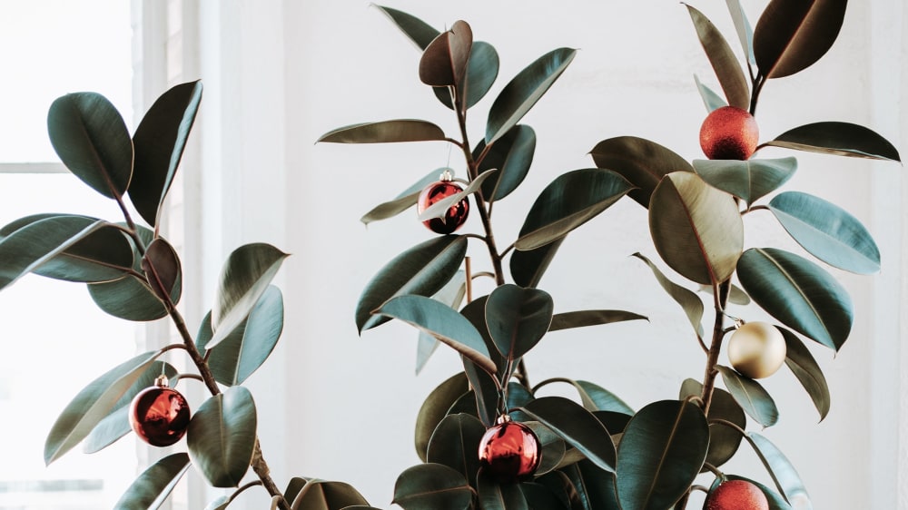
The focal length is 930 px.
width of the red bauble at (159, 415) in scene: 2.3 inches
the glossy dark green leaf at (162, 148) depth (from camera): 37.3 inches
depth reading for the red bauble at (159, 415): 36.2 inches
